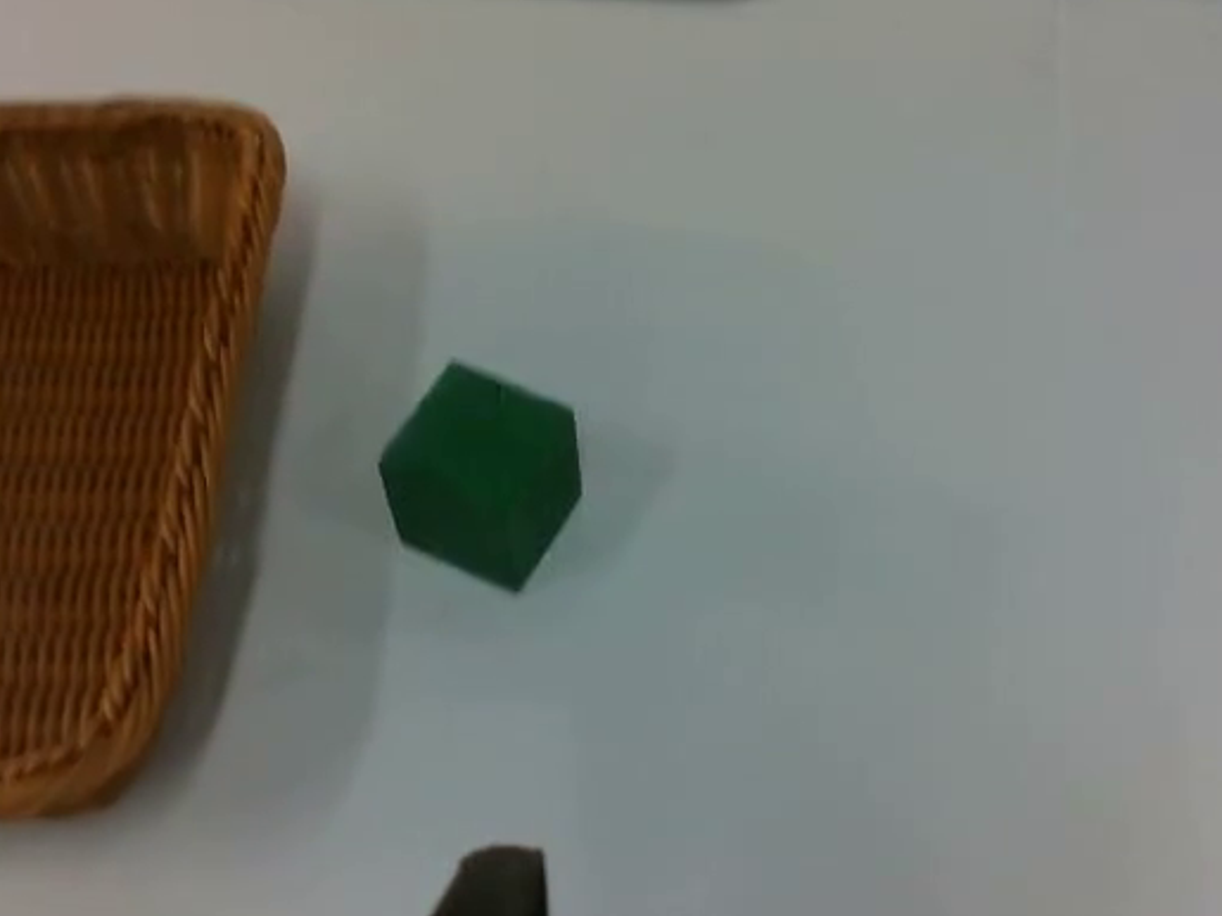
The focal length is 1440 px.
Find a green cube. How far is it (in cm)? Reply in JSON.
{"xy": [480, 466], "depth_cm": 47.4}
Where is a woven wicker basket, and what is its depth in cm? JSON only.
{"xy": [58, 264], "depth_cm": 59.1}
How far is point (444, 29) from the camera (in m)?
0.681
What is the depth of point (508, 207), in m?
0.613
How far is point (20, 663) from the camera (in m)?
0.487
